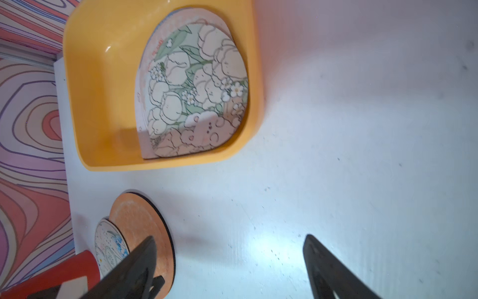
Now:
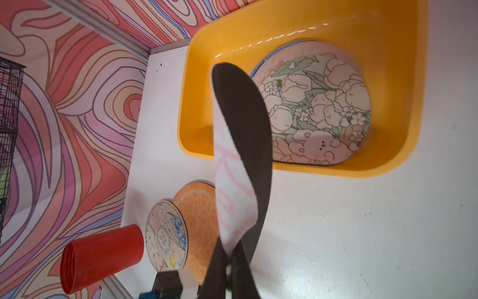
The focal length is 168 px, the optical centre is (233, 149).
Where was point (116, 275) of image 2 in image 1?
out of view
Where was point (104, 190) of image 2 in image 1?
[47, 223]
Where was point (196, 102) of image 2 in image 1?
[96, 107]
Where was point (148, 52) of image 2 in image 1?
[53, 59]
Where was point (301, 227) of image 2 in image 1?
[217, 216]
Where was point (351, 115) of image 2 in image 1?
[230, 87]
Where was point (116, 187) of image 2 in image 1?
[63, 216]
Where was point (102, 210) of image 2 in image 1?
[52, 244]
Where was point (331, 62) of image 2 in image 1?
[202, 30]
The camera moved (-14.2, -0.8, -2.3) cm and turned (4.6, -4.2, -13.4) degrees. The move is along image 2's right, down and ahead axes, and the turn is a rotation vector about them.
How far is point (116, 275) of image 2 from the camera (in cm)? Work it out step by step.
In image 1: out of view, so can't triangulate
Depth by eye ~ 54.2 cm
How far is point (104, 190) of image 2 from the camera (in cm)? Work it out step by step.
In image 1: (47, 223)
Lens distortion: small
With the camera's turn undone = (47, 223) rotated by (-4.6, 4.2, 13.4) degrees = (55, 191)
Disparity in x = 55 - 104 = -49 px
Pixels from centre = 55 - 233 = -178 px
Depth = (focal length * move right - pixels from centre * move ahead) / disparity = (168 * (-14.2) - (-178) * (-2.3)) / (-49) = (-2385.6 - 409.4) / (-49) = -2795 / (-49) = 57.0 cm
